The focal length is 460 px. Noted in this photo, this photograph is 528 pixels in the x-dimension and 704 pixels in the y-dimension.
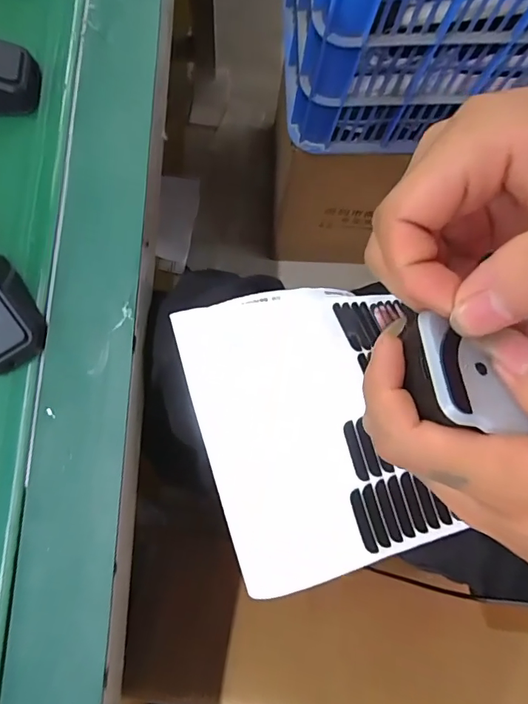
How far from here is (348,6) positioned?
0.46 meters

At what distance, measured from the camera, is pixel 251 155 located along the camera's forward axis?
1.14 m

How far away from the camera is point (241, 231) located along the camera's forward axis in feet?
3.87

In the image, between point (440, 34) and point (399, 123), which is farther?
point (399, 123)

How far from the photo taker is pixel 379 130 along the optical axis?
0.64 m

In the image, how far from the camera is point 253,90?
1.10 m

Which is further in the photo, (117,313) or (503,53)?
(503,53)

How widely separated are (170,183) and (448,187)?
35.58 inches

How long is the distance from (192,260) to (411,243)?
0.90 m

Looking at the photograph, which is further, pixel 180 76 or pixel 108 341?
pixel 180 76

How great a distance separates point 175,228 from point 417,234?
0.89 meters

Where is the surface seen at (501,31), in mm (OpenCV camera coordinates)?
(246, -337, 500)

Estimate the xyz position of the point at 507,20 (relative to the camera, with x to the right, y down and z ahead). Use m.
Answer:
(0.246, -0.340, 0.489)

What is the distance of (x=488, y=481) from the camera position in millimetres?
157

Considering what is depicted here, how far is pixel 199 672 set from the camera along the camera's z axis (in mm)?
487

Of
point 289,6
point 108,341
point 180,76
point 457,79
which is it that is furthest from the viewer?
point 180,76

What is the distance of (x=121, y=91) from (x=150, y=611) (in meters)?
0.53

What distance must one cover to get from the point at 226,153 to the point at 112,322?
0.98 metres

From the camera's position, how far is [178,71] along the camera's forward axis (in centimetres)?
107.2

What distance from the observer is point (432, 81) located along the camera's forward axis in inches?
22.19

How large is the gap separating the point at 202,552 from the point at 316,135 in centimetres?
58.8

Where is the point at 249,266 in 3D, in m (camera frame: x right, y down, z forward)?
(-0.038, -0.198, 1.046)

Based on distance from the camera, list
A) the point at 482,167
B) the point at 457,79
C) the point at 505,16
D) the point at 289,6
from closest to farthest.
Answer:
the point at 482,167, the point at 505,16, the point at 457,79, the point at 289,6
